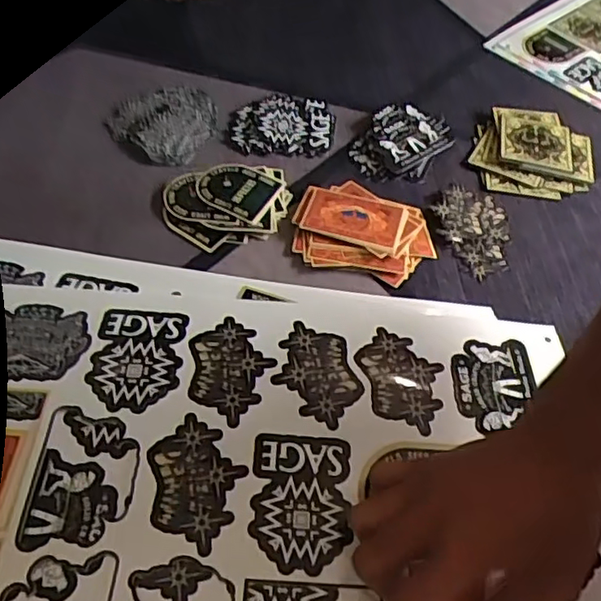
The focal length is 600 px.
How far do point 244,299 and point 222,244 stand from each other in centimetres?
8.0

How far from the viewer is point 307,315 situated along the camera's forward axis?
0.41 metres

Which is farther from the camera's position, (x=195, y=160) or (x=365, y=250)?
(x=195, y=160)

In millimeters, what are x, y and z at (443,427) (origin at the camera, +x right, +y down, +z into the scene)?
(89, 79, 371)

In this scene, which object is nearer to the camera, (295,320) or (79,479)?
(79,479)

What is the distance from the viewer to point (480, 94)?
2.205ft

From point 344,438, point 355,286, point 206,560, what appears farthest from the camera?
point 355,286

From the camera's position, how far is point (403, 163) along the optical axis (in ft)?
1.79

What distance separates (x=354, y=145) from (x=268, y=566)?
38.8 cm

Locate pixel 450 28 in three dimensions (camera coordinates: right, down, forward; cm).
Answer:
(19.4, -35.3, 77.2)

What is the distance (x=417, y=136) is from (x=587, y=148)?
165 millimetres

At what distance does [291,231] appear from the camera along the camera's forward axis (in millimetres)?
491

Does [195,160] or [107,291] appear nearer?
[107,291]

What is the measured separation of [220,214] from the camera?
492 mm

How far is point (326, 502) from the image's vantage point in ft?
1.12

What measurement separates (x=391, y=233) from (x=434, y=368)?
0.14 meters

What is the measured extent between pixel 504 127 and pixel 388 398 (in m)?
0.34

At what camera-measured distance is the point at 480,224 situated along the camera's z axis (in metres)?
0.51

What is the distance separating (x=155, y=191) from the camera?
511 millimetres

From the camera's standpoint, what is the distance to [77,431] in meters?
0.35

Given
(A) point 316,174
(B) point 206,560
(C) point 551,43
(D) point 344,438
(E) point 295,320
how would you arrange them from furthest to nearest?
(C) point 551,43, (A) point 316,174, (E) point 295,320, (D) point 344,438, (B) point 206,560

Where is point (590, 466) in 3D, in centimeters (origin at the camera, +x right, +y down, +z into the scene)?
(13.7, 7.8, 28.1)

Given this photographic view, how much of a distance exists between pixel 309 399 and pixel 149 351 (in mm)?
108
